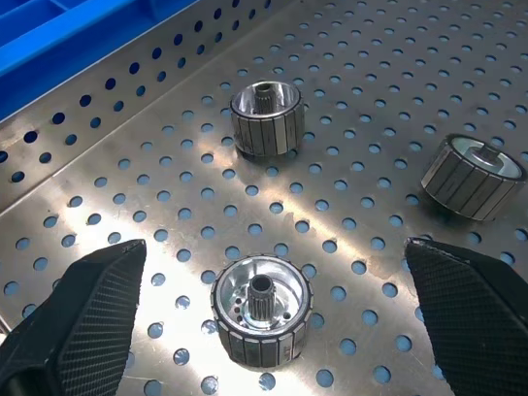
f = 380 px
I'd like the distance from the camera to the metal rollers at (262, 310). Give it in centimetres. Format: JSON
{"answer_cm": 14.6}
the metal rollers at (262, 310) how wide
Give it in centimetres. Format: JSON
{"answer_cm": 3.7}
